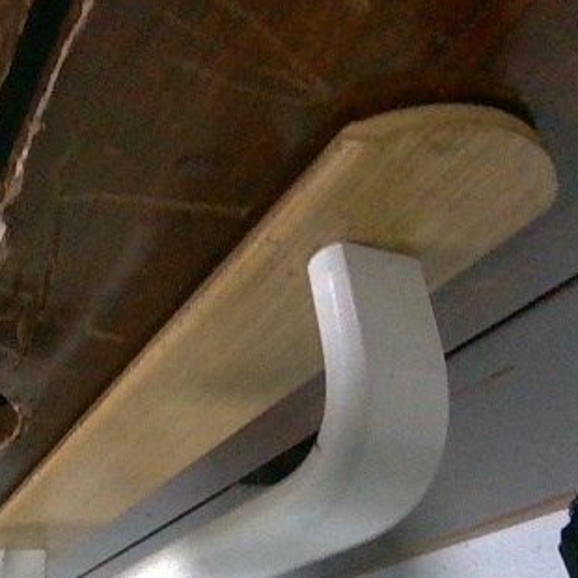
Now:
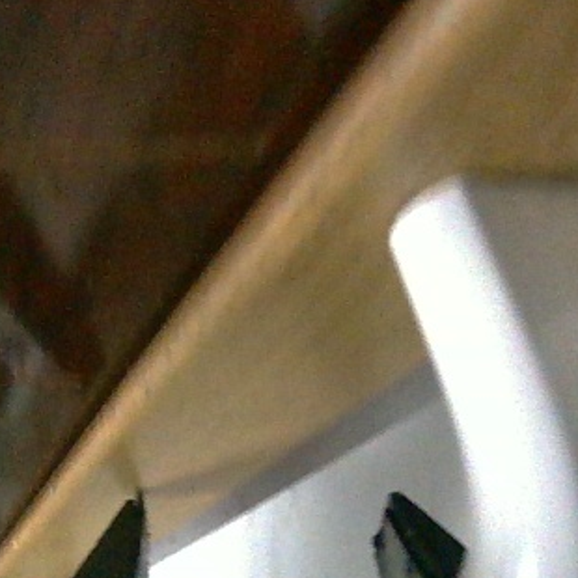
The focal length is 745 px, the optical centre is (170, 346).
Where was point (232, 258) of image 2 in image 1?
moved
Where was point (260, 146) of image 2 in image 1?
moved
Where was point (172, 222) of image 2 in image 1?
moved
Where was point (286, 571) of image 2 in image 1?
out of view
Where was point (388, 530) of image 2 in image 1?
on the gripper
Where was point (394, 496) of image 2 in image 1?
on the gripper
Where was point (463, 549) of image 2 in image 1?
on the gripper
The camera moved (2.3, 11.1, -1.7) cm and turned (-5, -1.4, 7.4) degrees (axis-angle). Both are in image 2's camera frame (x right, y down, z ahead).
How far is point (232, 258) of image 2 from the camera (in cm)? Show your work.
In image 1: it moved, so can't triangulate
Depth by eye ≈ 7.6 cm
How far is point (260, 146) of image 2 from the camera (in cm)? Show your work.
In image 1: it moved, so can't triangulate
Depth by eye ≈ 7.0 cm
